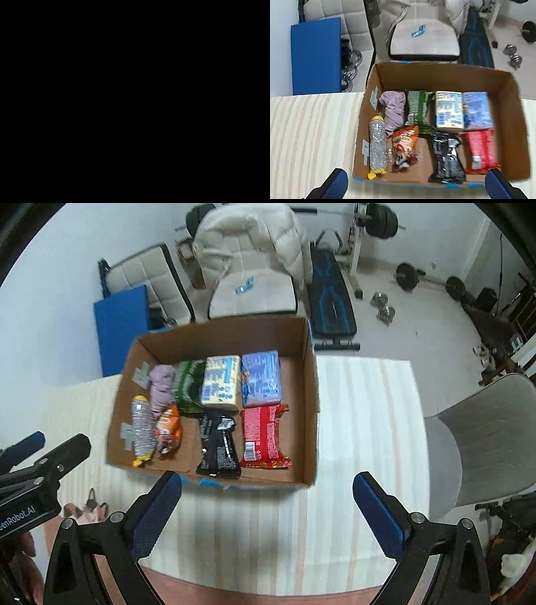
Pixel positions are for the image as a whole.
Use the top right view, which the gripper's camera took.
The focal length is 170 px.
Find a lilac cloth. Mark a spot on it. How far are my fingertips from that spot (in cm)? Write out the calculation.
Where the fingertips would meet: at (415, 163), depth ≈ 13.1 cm
Lilac cloth: at (392, 106), depth ≈ 38.3 cm
Forward = object depth - fingertip depth = 38.3 - 13.1 = 25.2 cm
Right of the fingertips ≈ -5.3 cm
Down from the fingertips ≈ -6.4 cm
Straight-line distance = √(forward² + right² + down²) = √(25.2² + (-5.3)² + (-6.4)²) = 26.5 cm
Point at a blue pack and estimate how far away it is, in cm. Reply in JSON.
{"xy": [477, 110], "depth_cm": 38.5}
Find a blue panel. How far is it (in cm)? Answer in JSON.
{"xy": [314, 54], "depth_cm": 71.9}
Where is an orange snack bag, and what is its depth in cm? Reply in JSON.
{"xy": [404, 144], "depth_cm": 34.4}
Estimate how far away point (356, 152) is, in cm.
29.1
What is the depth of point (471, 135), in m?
0.373
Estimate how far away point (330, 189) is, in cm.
8.8
